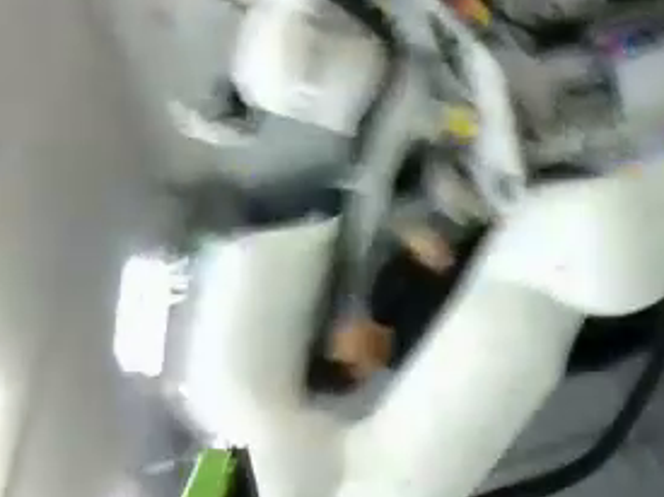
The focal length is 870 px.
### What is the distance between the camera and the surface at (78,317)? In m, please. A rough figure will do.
The surface at (78,317) sits about 3.6 metres away.

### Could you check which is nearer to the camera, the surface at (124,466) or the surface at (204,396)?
It looks like the surface at (204,396) is nearer.

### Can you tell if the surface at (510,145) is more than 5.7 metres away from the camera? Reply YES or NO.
NO

